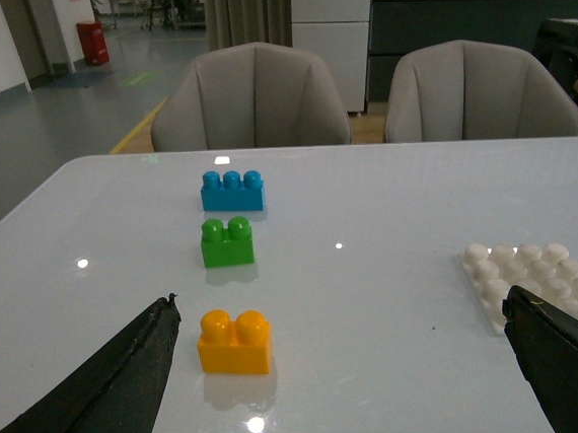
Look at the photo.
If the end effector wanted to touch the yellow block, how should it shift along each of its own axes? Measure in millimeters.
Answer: 62 left, then 222 down, then 179 forward
